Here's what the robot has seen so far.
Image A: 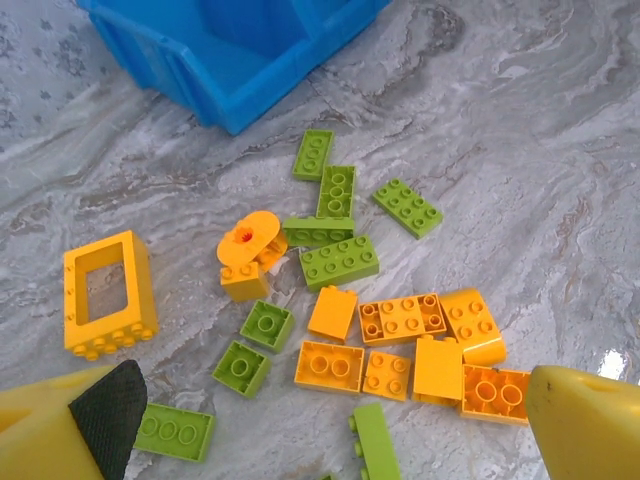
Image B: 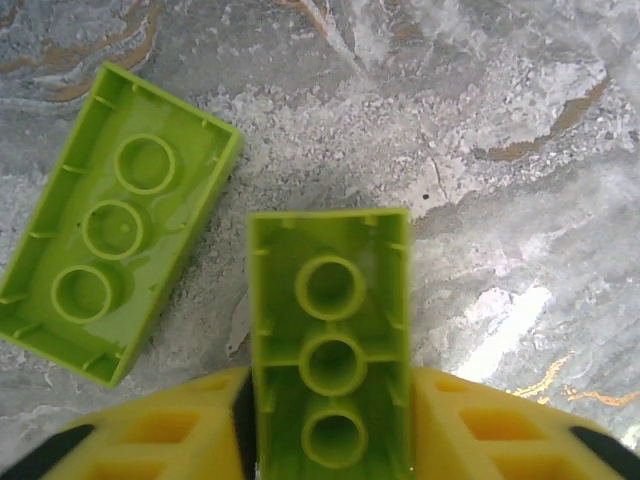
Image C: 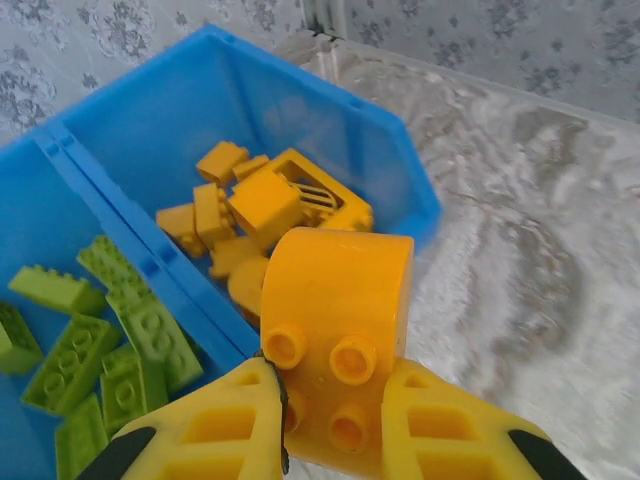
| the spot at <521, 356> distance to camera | 253 mm |
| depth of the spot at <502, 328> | 264 mm |
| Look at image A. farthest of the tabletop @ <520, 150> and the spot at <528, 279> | the tabletop @ <520, 150> |
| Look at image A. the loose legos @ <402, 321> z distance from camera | 305 mm |
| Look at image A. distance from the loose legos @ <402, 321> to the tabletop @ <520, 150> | 231 mm |
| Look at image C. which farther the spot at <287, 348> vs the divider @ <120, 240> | the divider @ <120, 240> |
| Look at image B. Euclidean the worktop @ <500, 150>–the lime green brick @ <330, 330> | 63 mm |
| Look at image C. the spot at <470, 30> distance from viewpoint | 448 mm |
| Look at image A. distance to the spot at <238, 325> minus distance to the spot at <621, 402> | 269 mm |
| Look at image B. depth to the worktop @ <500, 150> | 100 mm |
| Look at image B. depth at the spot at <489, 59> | 98 mm |
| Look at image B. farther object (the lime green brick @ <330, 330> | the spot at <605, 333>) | the spot at <605, 333> |
